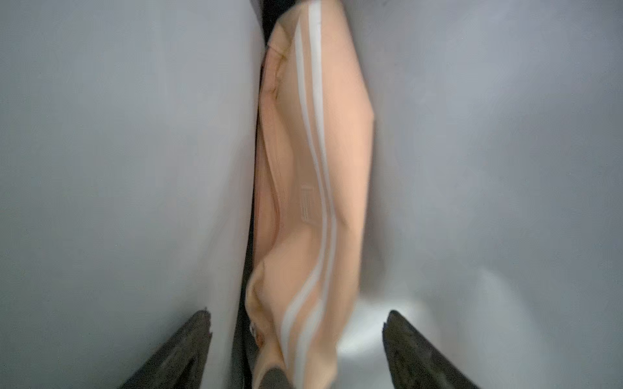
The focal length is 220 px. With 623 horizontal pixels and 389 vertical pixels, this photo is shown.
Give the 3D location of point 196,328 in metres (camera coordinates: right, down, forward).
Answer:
(-0.038, 0.046, 0.081)

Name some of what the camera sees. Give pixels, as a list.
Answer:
- peach pouch (313, 169)

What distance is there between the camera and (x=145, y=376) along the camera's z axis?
0.199ft

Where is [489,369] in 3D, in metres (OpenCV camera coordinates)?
(0.106, 0.091, 0.122)

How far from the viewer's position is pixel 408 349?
7.7 centimetres

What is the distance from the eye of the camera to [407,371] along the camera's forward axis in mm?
79

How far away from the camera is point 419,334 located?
3.03 inches

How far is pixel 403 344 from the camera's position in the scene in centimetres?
8.0

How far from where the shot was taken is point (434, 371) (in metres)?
0.066

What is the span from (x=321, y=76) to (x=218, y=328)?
0.145m

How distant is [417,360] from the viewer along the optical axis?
72mm

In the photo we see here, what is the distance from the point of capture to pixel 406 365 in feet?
0.261
